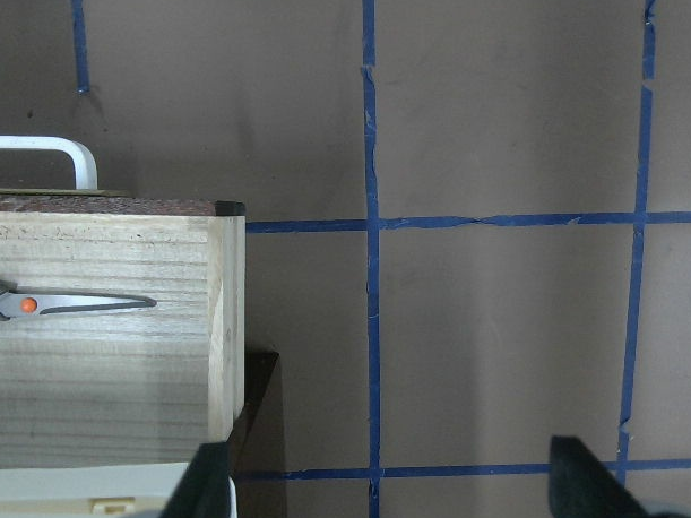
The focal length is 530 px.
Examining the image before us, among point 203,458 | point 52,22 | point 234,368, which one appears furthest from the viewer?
point 52,22

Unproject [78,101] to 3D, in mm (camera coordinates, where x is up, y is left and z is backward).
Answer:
(135, 229, -451)

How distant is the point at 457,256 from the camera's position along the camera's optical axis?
0.47m

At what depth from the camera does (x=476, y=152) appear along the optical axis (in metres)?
0.46

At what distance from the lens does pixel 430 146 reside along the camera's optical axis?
459 millimetres

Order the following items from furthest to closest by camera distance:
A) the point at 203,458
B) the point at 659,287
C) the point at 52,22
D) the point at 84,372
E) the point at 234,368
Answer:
the point at 659,287 > the point at 52,22 > the point at 84,372 > the point at 234,368 > the point at 203,458

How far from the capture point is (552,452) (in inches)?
5.53

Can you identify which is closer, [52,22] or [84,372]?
[84,372]

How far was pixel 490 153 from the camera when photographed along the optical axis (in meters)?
0.46

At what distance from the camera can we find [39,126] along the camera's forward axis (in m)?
0.45

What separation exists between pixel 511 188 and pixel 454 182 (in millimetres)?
51

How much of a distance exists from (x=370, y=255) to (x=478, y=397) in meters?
0.17

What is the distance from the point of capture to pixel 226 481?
0.468 feet

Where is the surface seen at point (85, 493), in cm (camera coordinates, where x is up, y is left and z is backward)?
(-11.3, 12.5, -25.2)

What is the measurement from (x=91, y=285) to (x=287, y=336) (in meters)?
0.18

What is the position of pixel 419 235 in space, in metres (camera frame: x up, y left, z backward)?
(0.021, -0.066, -0.471)

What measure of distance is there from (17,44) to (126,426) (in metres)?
0.33

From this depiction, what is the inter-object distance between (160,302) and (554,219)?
0.34 meters

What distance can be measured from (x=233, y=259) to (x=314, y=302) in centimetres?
16.7

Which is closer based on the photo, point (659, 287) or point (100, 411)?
point (100, 411)

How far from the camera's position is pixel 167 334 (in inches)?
14.00

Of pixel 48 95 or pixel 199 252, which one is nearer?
pixel 199 252

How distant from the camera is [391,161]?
0.46m
